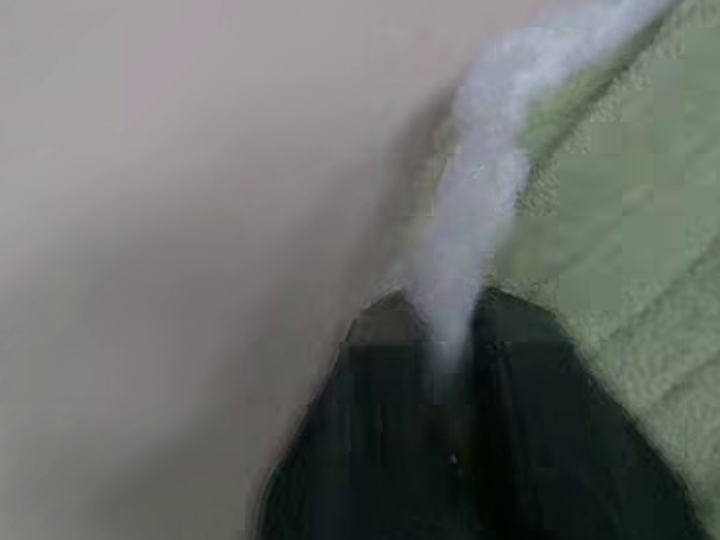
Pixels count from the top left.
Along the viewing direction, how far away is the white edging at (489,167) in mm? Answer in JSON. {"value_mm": 98}
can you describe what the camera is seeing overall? it's a blurry close-up of a green, fuzzy-looking fabric with a fluffy whitish edge, lying on a plain pale surface. the dark tips of the gripper come in from the bottom, right where the whitish edge runs down. there's a soft shadow across the pale surface on the left.
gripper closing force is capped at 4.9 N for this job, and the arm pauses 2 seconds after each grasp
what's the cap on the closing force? 4.9 N
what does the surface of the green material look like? it looks soft and fuzzy, with a few faint diagonal creases or ridges.
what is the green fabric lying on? a plain pale surface
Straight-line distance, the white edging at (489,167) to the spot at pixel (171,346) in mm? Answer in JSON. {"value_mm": 59}
